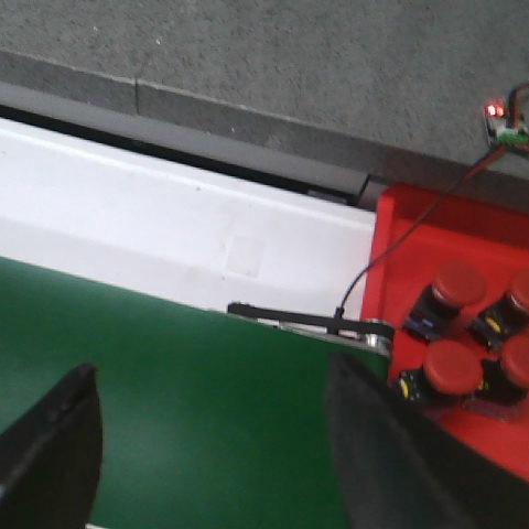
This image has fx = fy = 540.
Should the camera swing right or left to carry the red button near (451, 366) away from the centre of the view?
Left
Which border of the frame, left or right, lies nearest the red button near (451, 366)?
Right
